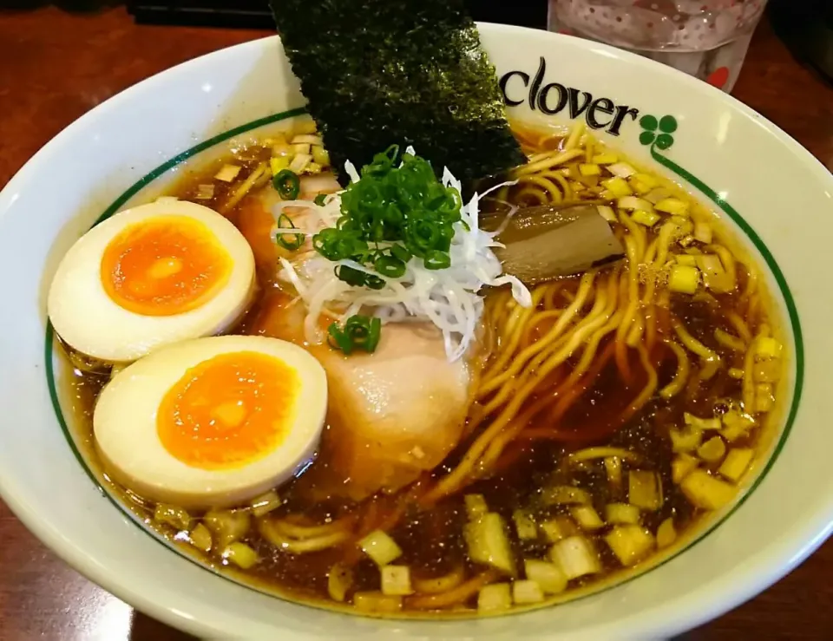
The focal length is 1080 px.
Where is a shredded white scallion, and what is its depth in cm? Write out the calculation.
Pixel: (406, 290)
Edge pixels: (281, 264), (528, 290)
Size in the image = sqrt((528 - 281)^2 + (290 - 264)^2) = 248 px
True size: about 6.3 cm
Depth = focal length * true size / size in the image = 1080 * 6.3 / 248 = 27.4 cm
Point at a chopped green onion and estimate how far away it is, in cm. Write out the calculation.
Pixel: (392, 219)
Edge pixels: (335, 261), (441, 183)
Size in the image = sqrt((441 - 335)^2 + (261 - 183)^2) = 132 px
True size: about 3.2 cm
Depth = focal length * true size / size in the image = 1080 * 3.2 / 132 = 26.2 cm
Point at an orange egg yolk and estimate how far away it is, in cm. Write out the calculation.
Pixel: (227, 410)
Edge pixels: (161, 441), (297, 377)
Size in the image = sqrt((297 - 161)^2 + (441 - 377)^2) = 150 px
True size: about 3.4 cm
Depth = focal length * true size / size in the image = 1080 * 3.4 / 150 = 24.5 cm
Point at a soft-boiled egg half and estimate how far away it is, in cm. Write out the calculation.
Pixel: (211, 419)
Edge pixels: (96, 445), (325, 395)
Size in the image = sqrt((325 - 96)^2 + (445 - 395)^2) = 234 px
True size: about 5.3 cm
Depth = focal length * true size / size in the image = 1080 * 5.3 / 234 = 24.5 cm
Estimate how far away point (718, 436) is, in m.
0.257
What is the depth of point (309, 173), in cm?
32.2
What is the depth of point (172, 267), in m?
0.274
